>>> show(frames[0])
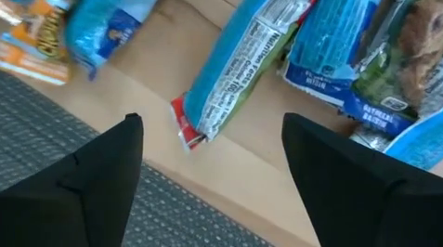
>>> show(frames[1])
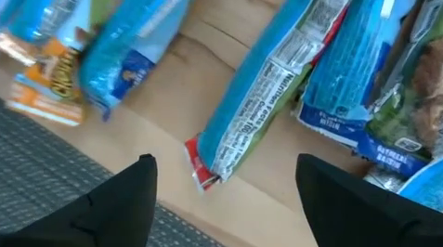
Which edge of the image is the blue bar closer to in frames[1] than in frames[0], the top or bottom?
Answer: bottom
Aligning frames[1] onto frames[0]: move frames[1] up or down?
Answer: up
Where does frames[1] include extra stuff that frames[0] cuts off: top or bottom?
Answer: top
